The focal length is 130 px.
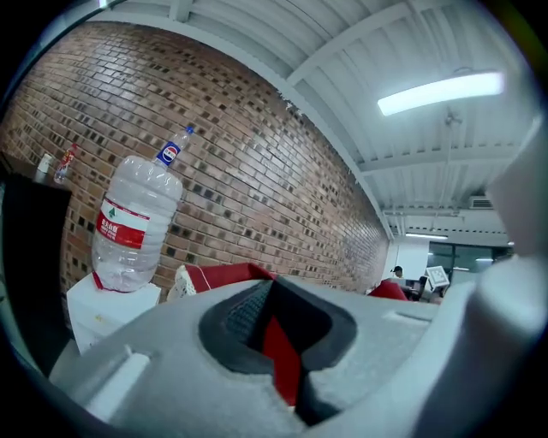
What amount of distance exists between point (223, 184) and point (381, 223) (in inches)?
139.99

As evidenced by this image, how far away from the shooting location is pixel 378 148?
4.753 ft

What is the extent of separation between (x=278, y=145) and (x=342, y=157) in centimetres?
100.4

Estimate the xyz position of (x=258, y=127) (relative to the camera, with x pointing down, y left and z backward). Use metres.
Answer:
(-0.627, 0.111, -0.804)

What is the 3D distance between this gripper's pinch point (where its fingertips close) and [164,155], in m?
0.518

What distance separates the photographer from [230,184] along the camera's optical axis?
72.3 cm

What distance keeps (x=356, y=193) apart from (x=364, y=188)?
38.1cm

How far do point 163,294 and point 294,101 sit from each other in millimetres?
1787

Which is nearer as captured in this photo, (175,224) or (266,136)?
(175,224)

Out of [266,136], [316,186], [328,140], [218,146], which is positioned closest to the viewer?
[218,146]

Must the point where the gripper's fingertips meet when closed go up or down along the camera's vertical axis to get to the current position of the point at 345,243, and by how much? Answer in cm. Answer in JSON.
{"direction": "down", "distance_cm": 29.7}

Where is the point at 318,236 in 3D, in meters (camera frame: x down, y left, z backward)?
(0.196, -0.426, -1.185)

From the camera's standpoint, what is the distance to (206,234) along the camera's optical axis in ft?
2.152

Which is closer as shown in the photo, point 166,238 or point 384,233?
point 166,238

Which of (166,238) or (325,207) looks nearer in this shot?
(166,238)

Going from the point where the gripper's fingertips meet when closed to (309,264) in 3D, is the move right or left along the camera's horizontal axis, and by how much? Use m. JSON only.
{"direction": "right", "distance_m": 0.317}

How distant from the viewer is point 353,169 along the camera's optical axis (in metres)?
1.634

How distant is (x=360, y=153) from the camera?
1709 mm

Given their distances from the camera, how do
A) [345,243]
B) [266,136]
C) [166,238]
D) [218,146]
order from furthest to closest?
[345,243] > [266,136] > [218,146] > [166,238]

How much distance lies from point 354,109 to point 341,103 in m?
0.182

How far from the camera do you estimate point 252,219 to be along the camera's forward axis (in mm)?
806

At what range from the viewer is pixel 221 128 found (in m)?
0.668

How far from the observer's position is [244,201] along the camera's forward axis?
773 millimetres

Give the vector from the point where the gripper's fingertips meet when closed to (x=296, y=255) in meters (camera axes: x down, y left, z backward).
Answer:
(0.271, -0.178, -0.919)

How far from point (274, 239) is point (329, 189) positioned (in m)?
0.808

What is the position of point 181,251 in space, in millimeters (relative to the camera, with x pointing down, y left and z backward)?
(188, 484, -579)

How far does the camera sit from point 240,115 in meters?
0.726
